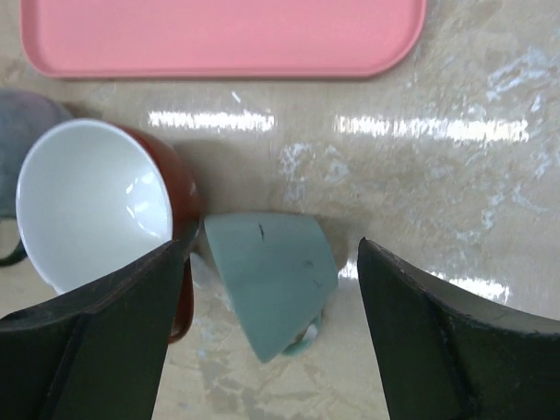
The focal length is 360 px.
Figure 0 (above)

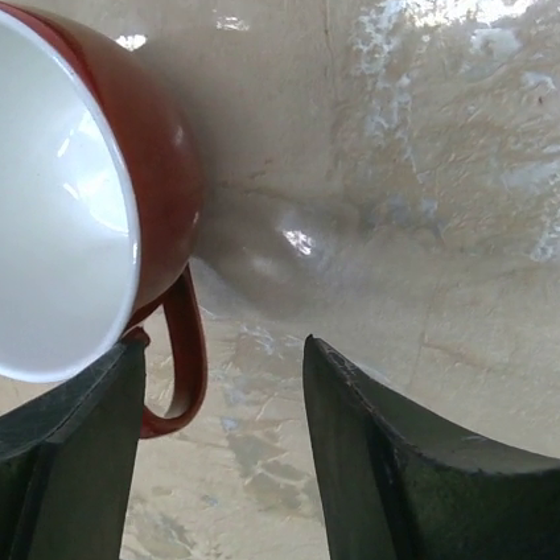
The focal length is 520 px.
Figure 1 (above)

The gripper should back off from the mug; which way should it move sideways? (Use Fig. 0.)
right

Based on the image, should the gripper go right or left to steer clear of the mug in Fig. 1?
right

